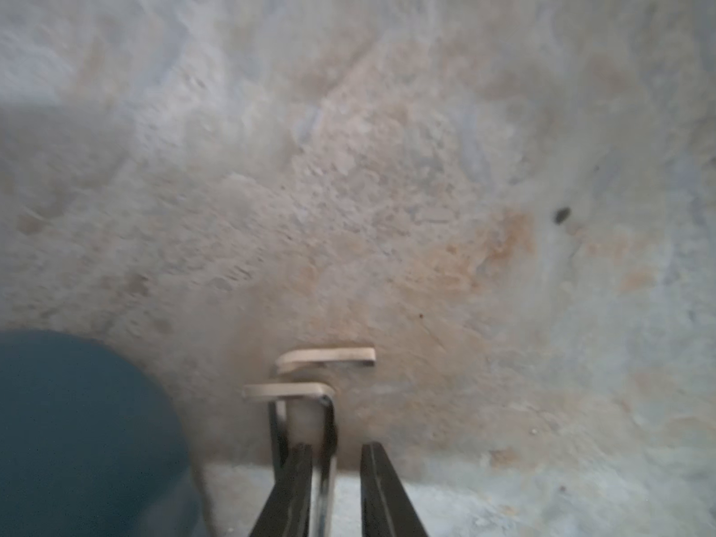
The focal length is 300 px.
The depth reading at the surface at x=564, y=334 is 8.5 centimetres.
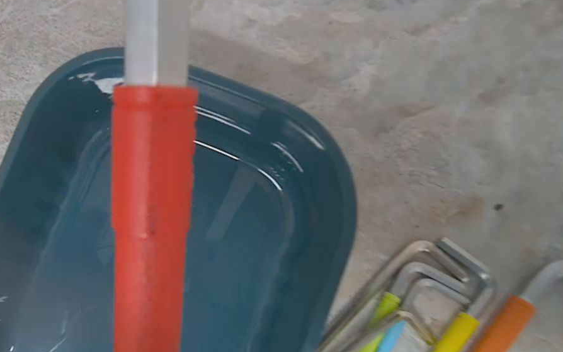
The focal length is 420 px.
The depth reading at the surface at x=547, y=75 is 29.0 centimetres.
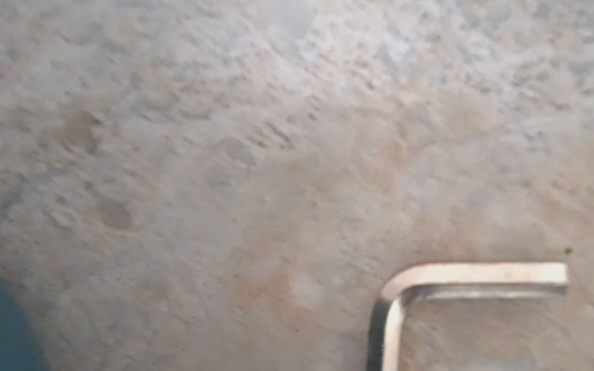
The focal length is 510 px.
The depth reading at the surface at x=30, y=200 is 9.4 centimetres.
